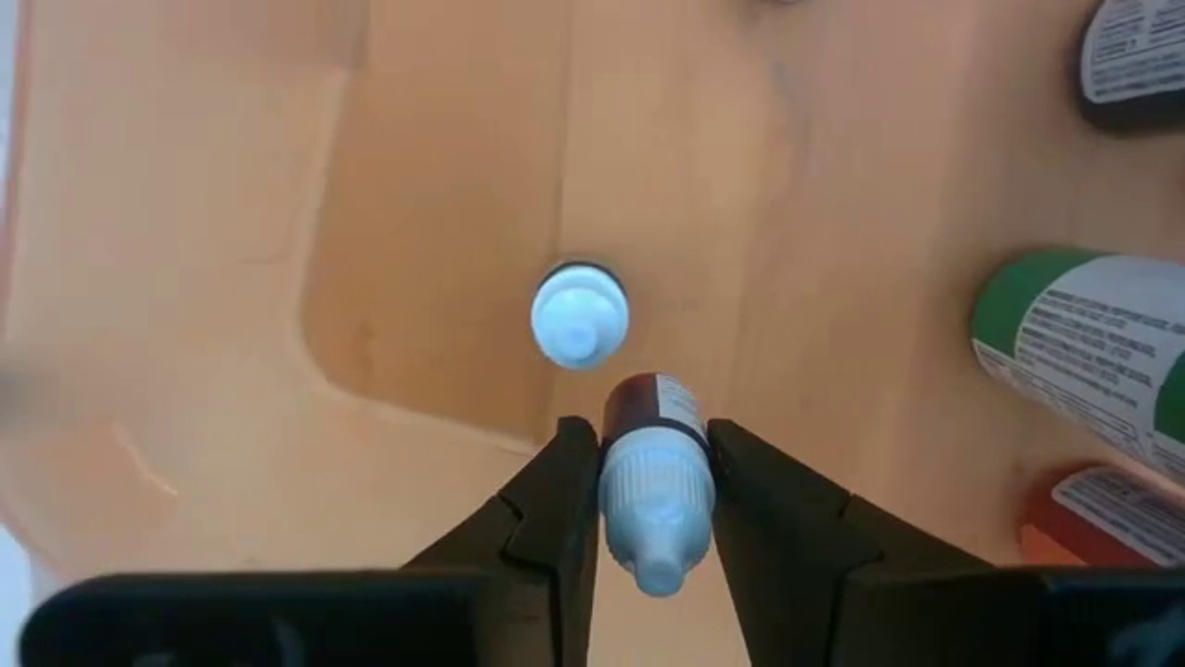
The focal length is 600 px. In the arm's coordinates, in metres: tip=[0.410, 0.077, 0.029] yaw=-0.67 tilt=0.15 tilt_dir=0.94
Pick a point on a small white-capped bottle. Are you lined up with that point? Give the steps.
Small white-capped bottle: at (652, 486)
Spot straight below the gripper: (652, 438)
Gap right in the image ≈ -0.002 m
Gap up in the image ≈ 0.002 m
Image right, in the arm's axes = (cos(yaw), sin(yaw)) = (cos(-0.67), sin(-0.67)) = (0.784, -0.621)
Image up, in the arm's axes = (-sin(yaw), cos(yaw)) = (0.621, 0.784)
Move = gap right × image right + gap up × image up = -0.002 × (0.784, -0.621) + 0.002 × (0.621, 0.784) = (0.000, 0.003) m
Target = tip + move = (0.410, 0.077) + (0.000, 0.003) = (0.410, 0.080) m
Distance to move = √(0.000² + 0.003²) = 0.003 m
Lined up (within 0.02 m)? 0.003 < 0.02, so yes
